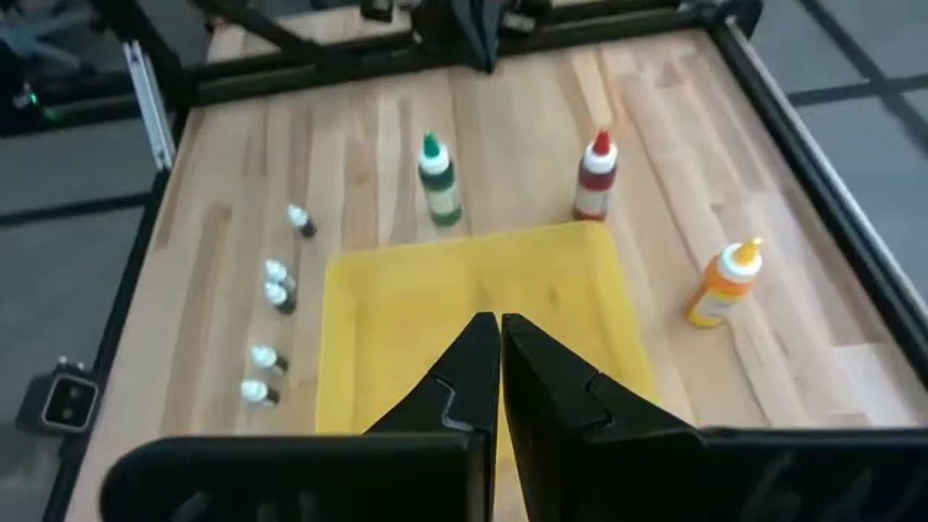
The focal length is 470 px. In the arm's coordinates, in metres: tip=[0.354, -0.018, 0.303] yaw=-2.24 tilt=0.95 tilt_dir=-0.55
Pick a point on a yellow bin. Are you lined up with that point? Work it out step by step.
Yellow bin: at (408, 290)
Where the gripper would land if lowered vertically: (536, 499)
Gap right in the picture: about -0.114 m
Gap up in the picture: about 0.191 m
Picture right, in the arm's axes = (cos(yaw), sin(yaw)) = (cos(-2.24), sin(-2.24)) = (-0.620, -0.784)
Picture up, in the arm's axes = (-sin(yaw), cos(yaw)) = (0.784, -0.620)
Move = gap right * picture right + gap up * picture up = -0.114 * (-0.620, -0.784) + 0.191 * (0.784, -0.620) = (0.220, -0.029) m
New position = tip + move = (0.354, -0.018) + (0.220, -0.029) = (0.574, -0.047) m
Distance to move = sqrt(0.220^2 + (-0.029)^2) = 0.222 m
Lined up (within 0.02 m)? 0.222 >= 0.02, so no
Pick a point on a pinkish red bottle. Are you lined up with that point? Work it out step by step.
Pinkish red bottle: at (598, 164)
Where the gripper would land if lowered vertically: (536, 499)
Gap right in the picture: about 0.078 m
Gap up in the picture: about 0.259 m
Picture right, in the arm's axes = (cos(yaw), sin(yaw)) = (cos(-2.24), sin(-2.24)) = (-0.620, -0.784)
Picture up, in the arm's axes = (-sin(yaw), cos(yaw)) = (0.784, -0.620)
Move = gap right * picture right + gap up * picture up = 0.078 * (-0.620, -0.784) + 0.259 * (0.784, -0.620) = (0.155, -0.222) m
New position = tip + move = (0.354, -0.018) + (0.155, -0.222) = (0.509, -0.240) m
Distance to move = sqrt(0.155^2 + (-0.222)^2) = 0.271 m
Lined up (within 0.02 m)? 0.271 >= 0.02, so no
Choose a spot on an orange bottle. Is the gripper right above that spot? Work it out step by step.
Orange bottle: at (732, 268)
Where the gripper would land if lowered vertically: (536, 499)
Gap right in the picture: about 0.161 m
Gap up in the picture: about 0.144 m
Picture right, in the arm's axes = (cos(yaw), sin(yaw)) = (cos(-2.24), sin(-2.24)) = (-0.620, -0.784)
Picture up, in the arm's axes = (-sin(yaw), cos(yaw)) = (0.784, -0.620)
Move = gap right * picture right + gap up * picture up = 0.161 * (-0.620, -0.784) + 0.144 * (0.784, -0.620) = (0.013, -0.216) m
New position = tip + move = (0.354, -0.018) + (0.013, -0.216) = (0.367, -0.234) m
Distance to move = sqrt(0.013^2 + (-0.216)^2) = 0.216 m
Lined up (within 0.02 m)? 0.216 >= 0.02, so no
